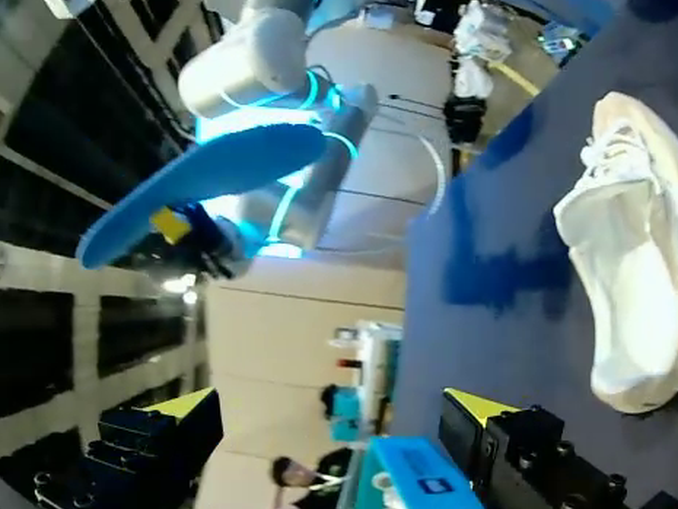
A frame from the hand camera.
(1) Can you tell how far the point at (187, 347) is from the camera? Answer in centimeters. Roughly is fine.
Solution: 568 cm
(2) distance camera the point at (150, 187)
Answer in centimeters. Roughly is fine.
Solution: 21 cm
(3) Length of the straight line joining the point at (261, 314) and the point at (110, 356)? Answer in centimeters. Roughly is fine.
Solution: 345 cm
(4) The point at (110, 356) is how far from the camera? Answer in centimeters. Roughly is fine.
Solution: 363 cm
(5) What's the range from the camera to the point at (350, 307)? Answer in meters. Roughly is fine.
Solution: 2.27 m
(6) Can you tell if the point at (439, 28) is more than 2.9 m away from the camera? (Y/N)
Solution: N
